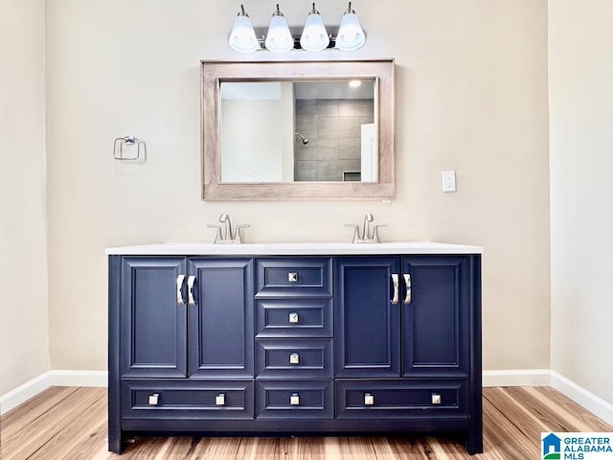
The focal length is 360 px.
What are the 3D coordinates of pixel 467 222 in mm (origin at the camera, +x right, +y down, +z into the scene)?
(933, -42, 2084)

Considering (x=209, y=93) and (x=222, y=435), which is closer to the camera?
(x=222, y=435)

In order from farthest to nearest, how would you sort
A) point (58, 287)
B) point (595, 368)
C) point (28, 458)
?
point (58, 287) > point (595, 368) > point (28, 458)

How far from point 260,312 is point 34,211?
4.91ft

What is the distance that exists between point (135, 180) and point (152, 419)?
1.28 meters

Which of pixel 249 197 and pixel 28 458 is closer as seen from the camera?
pixel 28 458

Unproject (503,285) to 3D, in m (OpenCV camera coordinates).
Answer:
(1.14, 0.32, 2.10)

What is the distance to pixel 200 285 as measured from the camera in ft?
5.13

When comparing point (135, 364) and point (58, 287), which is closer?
point (135, 364)

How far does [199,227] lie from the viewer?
82.4 inches

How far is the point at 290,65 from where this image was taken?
6.74ft

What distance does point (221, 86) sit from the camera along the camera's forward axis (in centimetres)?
207

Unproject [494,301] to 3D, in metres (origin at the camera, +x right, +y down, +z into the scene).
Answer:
(1.09, 0.41, 2.10)

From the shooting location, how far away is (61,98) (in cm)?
211

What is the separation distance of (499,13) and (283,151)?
1473mm

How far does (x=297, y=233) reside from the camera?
2.09m

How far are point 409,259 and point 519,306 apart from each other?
101 cm

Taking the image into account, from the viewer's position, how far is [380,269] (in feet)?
5.10

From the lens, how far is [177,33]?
2082 millimetres

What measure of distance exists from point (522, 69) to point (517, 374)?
1760 mm

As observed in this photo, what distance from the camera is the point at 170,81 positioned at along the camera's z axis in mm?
2092

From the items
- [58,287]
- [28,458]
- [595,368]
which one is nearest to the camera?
[28,458]

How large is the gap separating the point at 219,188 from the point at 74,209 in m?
0.87
